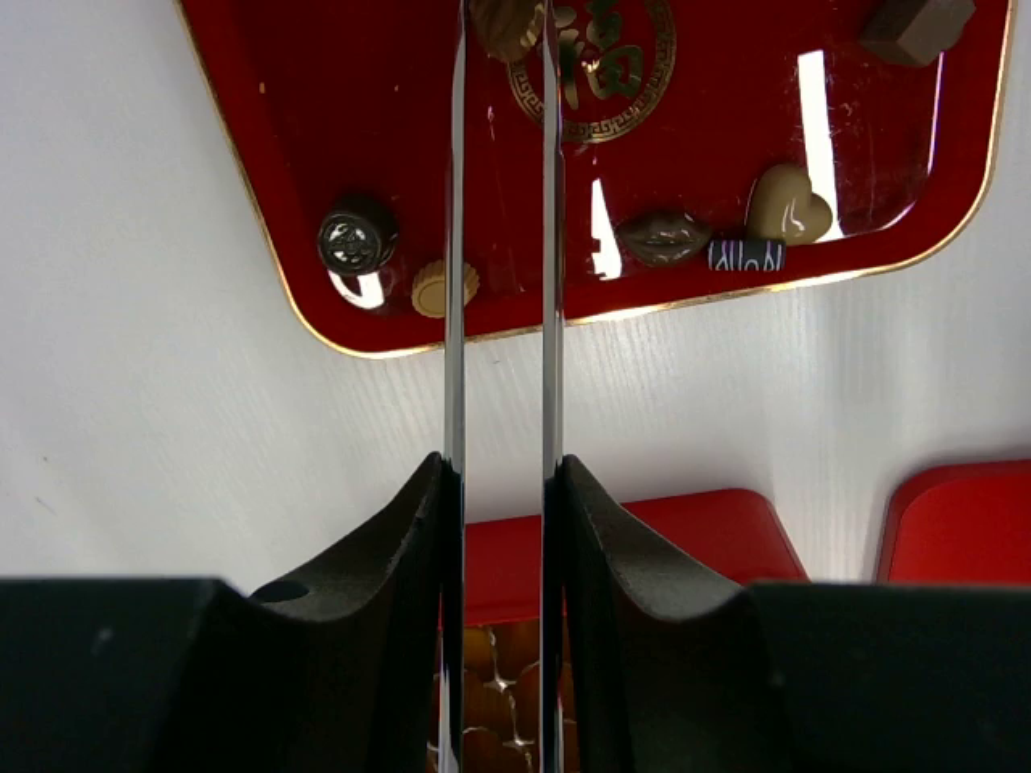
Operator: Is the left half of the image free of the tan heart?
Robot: yes
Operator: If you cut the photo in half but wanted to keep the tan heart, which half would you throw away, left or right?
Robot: left
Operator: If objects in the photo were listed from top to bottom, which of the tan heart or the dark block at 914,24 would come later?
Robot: the tan heart
